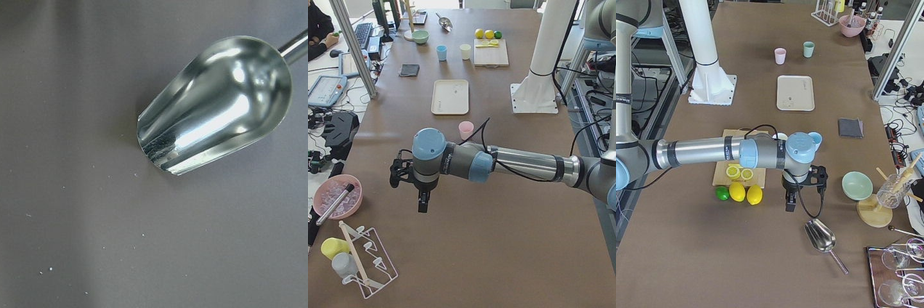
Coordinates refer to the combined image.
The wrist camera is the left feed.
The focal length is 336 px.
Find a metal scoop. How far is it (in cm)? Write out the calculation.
Pixel: (216, 102)
Endpoints: (220, 40), (280, 121)
Apparent size = √((280 − 220)² + (121 − 40)²) = 101 px
Real size ≈ 9.4 cm
Depth = focal length × real size ÷ apparent size = 336 × 9.4 ÷ 101 = 31.3 cm
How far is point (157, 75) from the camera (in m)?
0.34
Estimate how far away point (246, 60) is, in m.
0.31
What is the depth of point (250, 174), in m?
0.35
